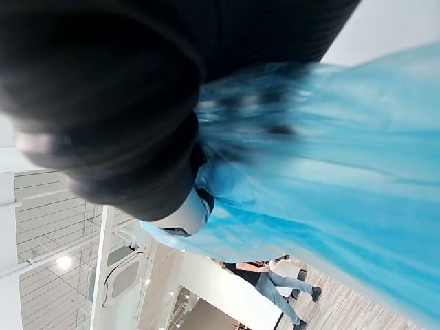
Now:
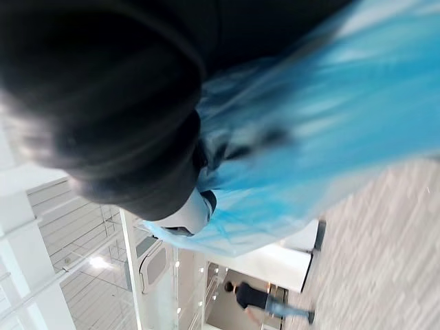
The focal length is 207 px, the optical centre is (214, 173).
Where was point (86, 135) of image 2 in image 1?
on the gripper
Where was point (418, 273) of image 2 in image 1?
out of view
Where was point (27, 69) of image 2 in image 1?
on the gripper
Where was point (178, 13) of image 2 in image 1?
on the gripper
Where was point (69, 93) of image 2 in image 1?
on the gripper
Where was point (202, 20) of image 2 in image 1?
on the gripper
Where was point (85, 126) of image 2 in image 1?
on the gripper
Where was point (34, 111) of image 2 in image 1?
on the gripper
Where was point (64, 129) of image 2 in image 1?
on the gripper
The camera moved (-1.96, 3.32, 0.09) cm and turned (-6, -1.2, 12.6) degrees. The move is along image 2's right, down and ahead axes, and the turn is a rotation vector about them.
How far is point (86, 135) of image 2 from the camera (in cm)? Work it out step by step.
Same point in image 1: it moves with the camera, so can't triangulate
Depth by eye ≈ 5.9 cm
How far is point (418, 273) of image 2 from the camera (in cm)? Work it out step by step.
Same point in image 1: out of view, so can't triangulate
Depth by eye ≈ 113.0 cm
